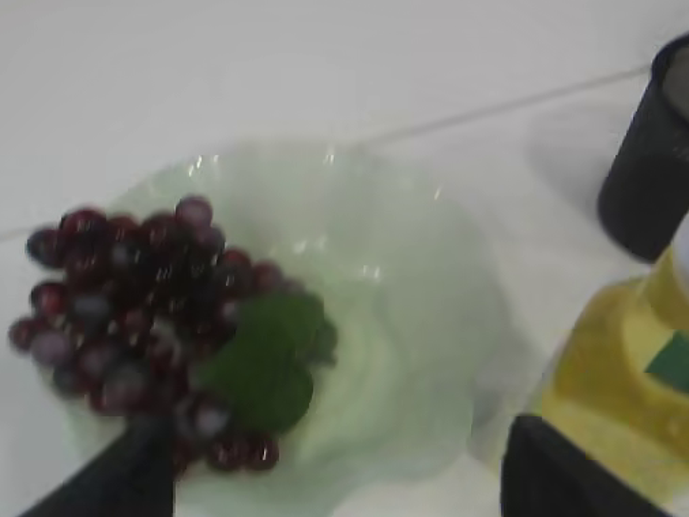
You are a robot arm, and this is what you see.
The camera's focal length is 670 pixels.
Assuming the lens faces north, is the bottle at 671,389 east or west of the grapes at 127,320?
east
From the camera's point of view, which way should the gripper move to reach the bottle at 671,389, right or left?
right
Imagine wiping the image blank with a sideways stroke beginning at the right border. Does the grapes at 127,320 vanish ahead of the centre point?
no
